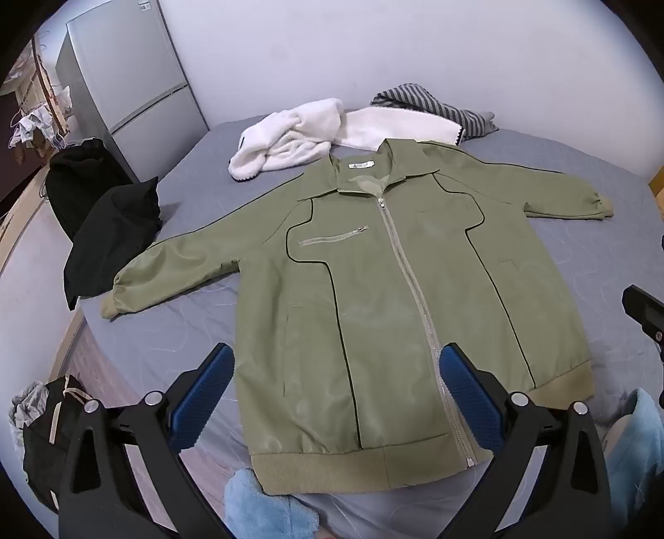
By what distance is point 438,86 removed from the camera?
637mm

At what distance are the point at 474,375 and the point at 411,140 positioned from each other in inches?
23.99

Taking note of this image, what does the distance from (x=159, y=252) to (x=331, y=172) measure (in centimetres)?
42.6

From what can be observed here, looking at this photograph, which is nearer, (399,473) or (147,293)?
(399,473)

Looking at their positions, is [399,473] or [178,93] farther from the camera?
[178,93]

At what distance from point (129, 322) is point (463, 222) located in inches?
28.03

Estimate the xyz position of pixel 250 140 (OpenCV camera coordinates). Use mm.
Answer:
(-234, -376, 622)

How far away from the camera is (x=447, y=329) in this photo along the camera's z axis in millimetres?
317

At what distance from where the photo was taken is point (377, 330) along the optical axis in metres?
0.34

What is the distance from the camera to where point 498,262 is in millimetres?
363

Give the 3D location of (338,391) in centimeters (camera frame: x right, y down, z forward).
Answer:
(0.6, 14.3, 28.7)

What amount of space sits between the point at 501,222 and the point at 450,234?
115 mm

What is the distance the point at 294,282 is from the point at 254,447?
26.0 centimetres

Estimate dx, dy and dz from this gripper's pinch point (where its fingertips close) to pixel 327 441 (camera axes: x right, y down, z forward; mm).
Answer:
(-6, 159, 119)

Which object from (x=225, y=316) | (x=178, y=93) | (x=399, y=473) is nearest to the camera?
(x=399, y=473)

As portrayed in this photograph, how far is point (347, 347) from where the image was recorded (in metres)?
0.33

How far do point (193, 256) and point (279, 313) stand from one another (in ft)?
0.83

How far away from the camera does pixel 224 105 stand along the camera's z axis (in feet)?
3.31

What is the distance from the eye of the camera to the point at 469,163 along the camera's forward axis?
520 mm

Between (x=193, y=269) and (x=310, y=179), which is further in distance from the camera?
(x=310, y=179)

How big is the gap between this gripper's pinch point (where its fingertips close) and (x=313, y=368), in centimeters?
20.5

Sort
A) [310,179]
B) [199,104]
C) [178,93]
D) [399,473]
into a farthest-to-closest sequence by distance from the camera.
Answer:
[199,104] → [178,93] → [310,179] → [399,473]

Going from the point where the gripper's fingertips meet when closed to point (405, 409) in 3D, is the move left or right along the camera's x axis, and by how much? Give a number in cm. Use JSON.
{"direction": "right", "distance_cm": 8.4}

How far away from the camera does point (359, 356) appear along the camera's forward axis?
1.033 ft

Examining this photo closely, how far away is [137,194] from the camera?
1.715 ft

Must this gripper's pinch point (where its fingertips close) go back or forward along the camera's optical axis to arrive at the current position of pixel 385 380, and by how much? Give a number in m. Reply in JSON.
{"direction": "forward", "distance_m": 0.158}

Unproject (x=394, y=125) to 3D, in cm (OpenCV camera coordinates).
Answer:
(16.7, -40.6, 59.8)
